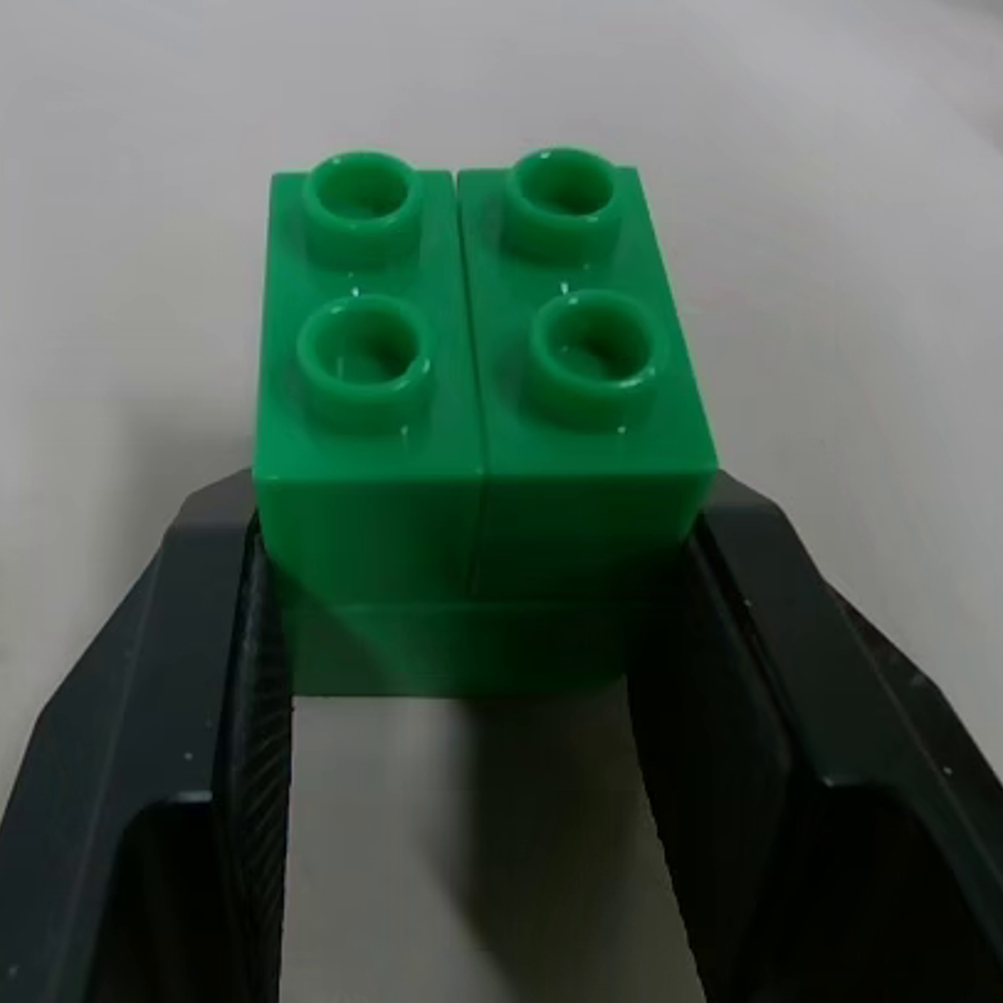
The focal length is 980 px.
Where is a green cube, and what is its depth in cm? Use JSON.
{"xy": [369, 470], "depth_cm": 7.0}
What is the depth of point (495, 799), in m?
0.09
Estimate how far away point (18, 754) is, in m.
0.08
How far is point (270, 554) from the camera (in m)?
0.08
